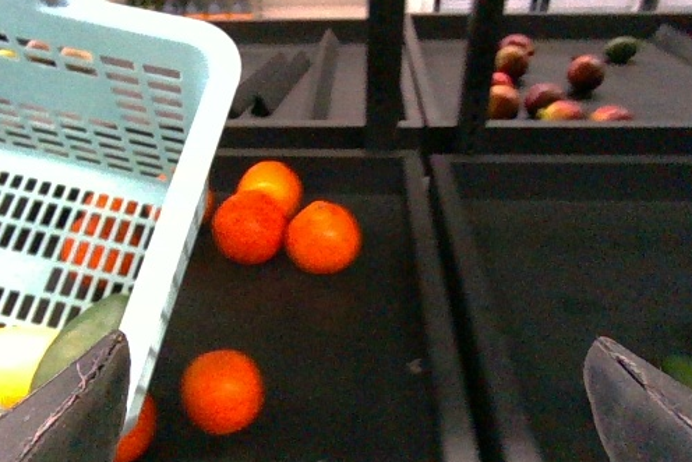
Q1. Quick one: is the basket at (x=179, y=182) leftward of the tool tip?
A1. yes

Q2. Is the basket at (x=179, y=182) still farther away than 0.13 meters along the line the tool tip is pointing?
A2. yes

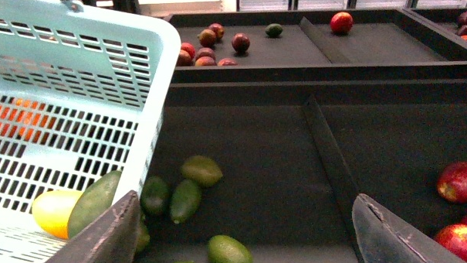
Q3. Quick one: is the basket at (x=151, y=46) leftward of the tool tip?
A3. yes

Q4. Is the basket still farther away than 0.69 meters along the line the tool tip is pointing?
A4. no

